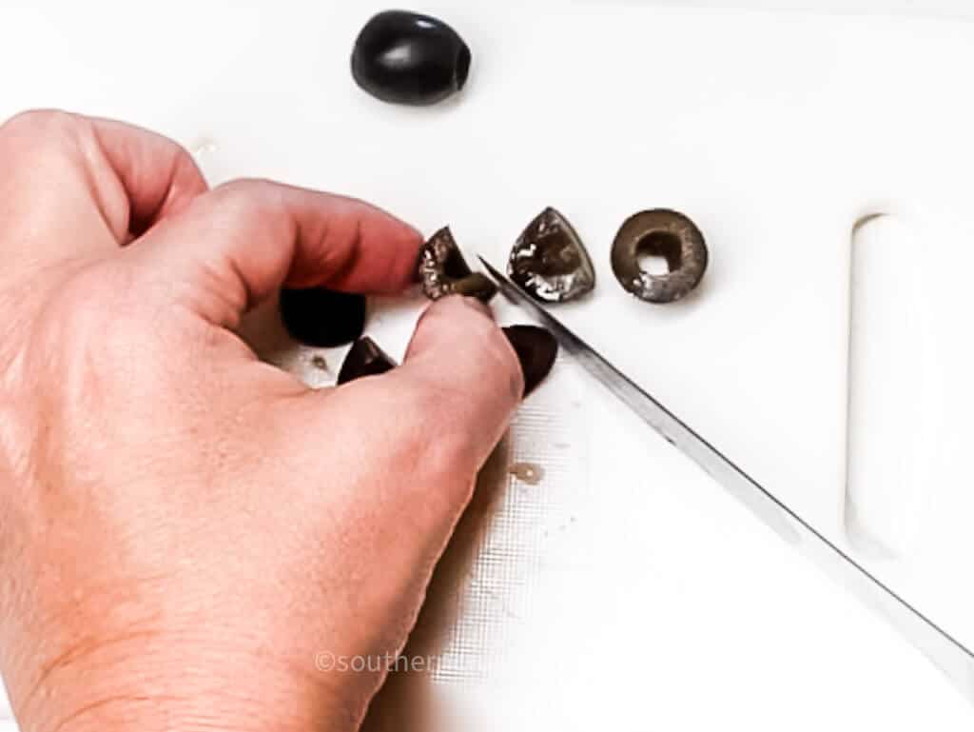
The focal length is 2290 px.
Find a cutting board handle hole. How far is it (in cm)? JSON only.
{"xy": [883, 385], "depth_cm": 47.2}
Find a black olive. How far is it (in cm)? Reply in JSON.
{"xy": [409, 58], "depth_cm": 46.4}
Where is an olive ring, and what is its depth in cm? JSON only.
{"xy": [663, 245], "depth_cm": 46.1}
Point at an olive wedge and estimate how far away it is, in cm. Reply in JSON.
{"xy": [552, 260], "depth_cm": 45.8}
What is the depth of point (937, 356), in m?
0.47
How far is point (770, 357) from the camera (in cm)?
46.2
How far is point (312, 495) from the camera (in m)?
0.39
